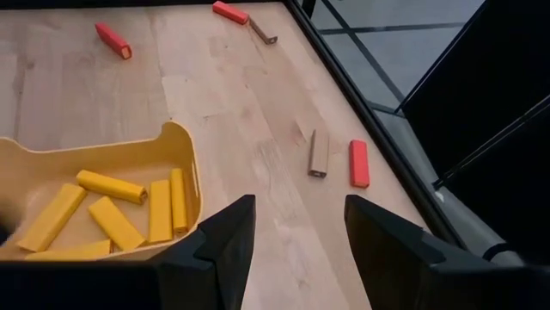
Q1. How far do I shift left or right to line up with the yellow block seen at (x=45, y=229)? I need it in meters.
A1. left: 0.250

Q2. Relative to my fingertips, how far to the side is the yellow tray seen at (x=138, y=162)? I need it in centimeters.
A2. left: 18.1

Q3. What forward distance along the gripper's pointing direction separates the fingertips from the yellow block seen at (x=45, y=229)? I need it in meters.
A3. 0.143

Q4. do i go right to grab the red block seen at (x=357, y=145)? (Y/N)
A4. Y.

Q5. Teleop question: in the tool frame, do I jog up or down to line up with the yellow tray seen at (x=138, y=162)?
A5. down

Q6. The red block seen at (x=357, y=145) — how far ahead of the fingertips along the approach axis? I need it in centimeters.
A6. 30.4

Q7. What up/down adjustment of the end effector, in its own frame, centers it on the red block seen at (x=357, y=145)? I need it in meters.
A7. down: 0.078

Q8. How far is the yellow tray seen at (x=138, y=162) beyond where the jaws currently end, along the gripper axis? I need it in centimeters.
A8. 22.0

